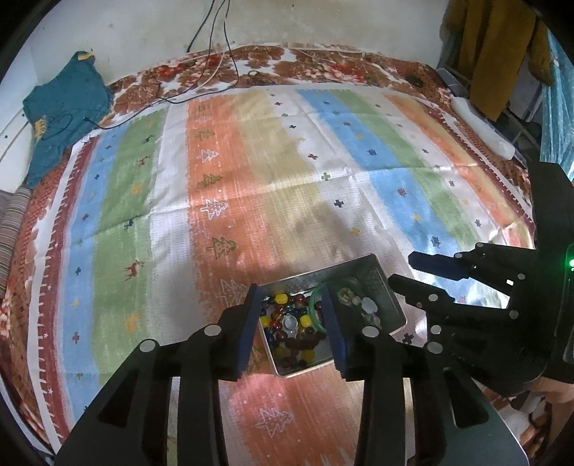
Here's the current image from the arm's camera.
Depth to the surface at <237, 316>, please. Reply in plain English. 9.2 cm or so.
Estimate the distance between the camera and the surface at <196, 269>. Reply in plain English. It's 26.7 cm away.
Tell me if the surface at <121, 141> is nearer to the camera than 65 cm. yes
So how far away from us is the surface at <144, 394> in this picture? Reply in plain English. 4.4 cm, roughly.
